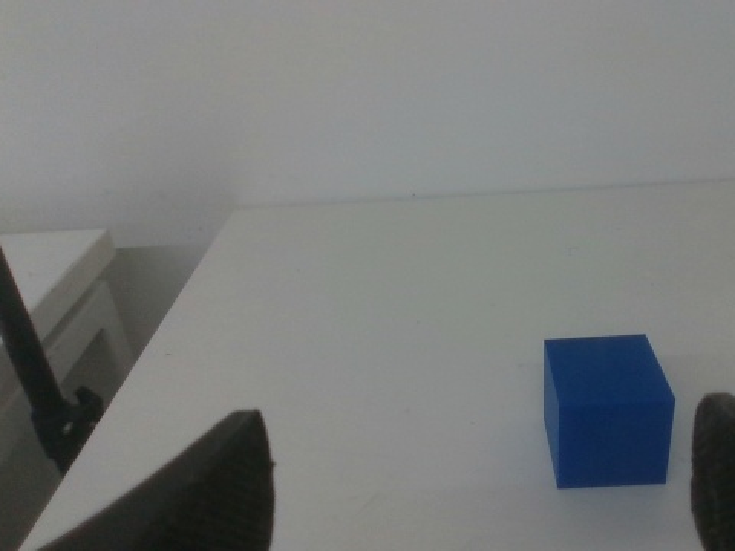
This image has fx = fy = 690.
> left/right distance from the fingertips to the thin dark rod @ [20, 352]
Report lengths in cm. Write numbers in words.
left twenty-six centimetres
> How far past the fingertips, in the pointing direction, is the thin dark rod @ [20, 352], in cm? Write numbers in words.
twenty-six centimetres
